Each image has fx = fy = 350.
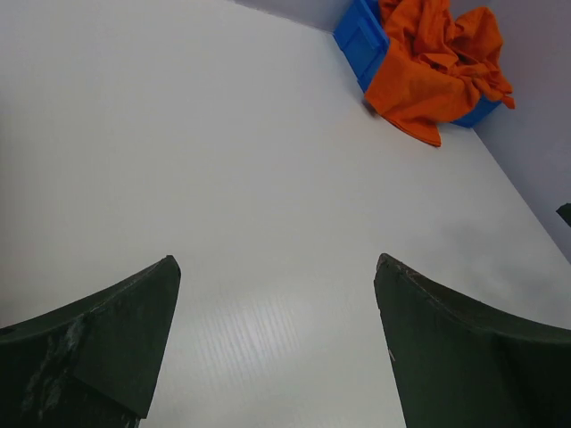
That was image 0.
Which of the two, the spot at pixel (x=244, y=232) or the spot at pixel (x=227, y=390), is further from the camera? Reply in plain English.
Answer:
the spot at pixel (x=244, y=232)
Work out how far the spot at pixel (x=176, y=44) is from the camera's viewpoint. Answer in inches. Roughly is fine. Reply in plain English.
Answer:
Depth: 17 in.
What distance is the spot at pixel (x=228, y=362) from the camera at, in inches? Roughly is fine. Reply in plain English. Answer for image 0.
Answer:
That's 10 in.
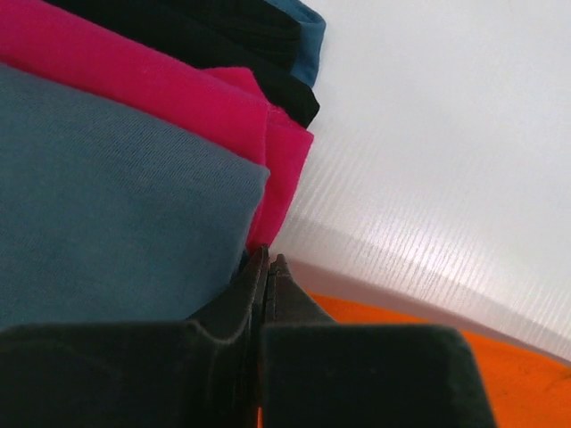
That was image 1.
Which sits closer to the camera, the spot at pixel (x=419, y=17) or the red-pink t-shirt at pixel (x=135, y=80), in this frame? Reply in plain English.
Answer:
Should be the red-pink t-shirt at pixel (x=135, y=80).
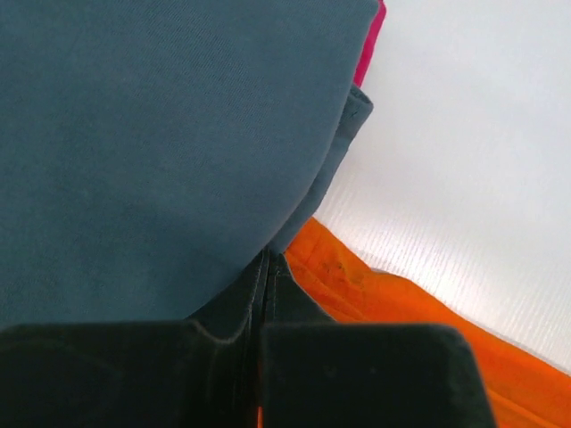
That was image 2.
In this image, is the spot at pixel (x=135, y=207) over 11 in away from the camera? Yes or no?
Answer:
No.
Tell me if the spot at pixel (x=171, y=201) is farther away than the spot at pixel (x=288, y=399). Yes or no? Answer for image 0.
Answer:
Yes.
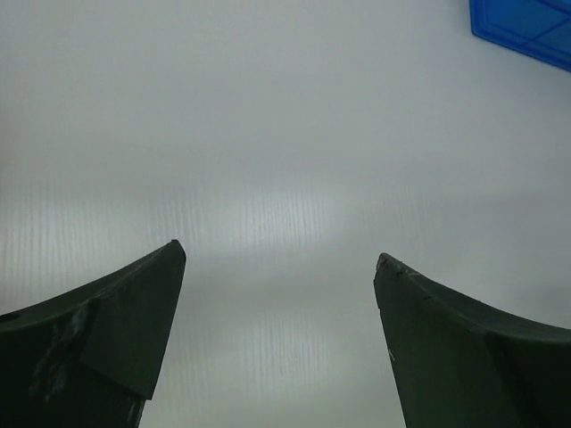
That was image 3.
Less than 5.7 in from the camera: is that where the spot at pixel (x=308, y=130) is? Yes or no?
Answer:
No.
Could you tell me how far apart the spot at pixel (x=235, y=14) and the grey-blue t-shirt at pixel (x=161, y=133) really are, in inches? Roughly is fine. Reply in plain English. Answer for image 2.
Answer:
Somewhere around 2 in.
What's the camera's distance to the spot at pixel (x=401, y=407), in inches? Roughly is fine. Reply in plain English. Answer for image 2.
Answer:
About 1 in from the camera.
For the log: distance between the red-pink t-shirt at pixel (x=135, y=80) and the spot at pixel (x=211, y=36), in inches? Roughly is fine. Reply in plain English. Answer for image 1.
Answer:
Just about 2 in.
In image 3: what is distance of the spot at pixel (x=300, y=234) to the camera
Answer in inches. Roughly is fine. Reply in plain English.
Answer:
Maybe 12 in.
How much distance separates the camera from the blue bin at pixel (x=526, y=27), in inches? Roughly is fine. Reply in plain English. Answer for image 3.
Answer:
16 in from the camera.
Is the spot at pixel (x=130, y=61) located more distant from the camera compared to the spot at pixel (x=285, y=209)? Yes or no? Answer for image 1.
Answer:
No.
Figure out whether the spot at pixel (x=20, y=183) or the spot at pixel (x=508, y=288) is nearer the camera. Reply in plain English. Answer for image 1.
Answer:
The spot at pixel (x=20, y=183) is in front.
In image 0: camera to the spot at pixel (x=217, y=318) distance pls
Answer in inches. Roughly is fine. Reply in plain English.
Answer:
Its depth is about 11 in.
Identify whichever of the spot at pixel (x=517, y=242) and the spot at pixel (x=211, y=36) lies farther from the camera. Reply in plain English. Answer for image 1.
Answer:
The spot at pixel (x=517, y=242) is deeper.
